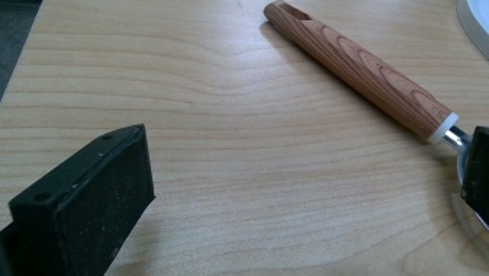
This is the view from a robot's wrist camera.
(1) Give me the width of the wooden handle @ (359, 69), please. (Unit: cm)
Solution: 2.0 centimetres.
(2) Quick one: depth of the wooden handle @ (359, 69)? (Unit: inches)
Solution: 6.4 inches.
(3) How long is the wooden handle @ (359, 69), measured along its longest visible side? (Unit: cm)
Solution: 12.1 centimetres.
